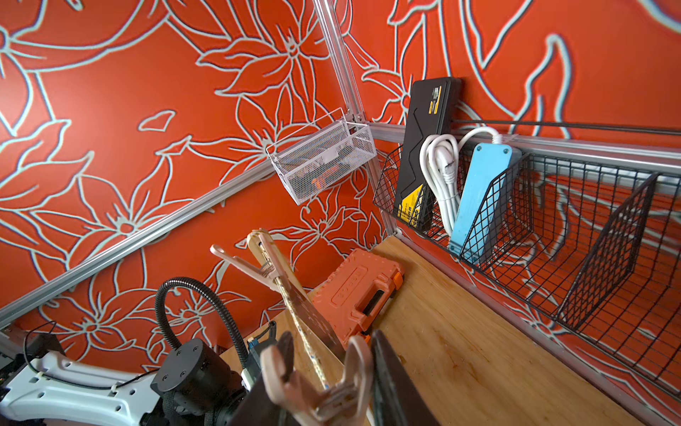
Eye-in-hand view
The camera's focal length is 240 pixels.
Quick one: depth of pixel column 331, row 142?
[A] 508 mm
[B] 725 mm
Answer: B
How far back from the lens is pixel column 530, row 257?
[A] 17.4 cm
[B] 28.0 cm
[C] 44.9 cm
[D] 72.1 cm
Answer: C
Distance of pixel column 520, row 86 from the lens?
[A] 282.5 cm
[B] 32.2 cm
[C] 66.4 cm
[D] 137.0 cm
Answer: B
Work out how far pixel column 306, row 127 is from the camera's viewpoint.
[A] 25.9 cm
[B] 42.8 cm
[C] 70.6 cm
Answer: C
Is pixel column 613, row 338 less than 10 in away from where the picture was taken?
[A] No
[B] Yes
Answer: A
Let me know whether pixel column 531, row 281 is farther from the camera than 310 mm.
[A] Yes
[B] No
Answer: A
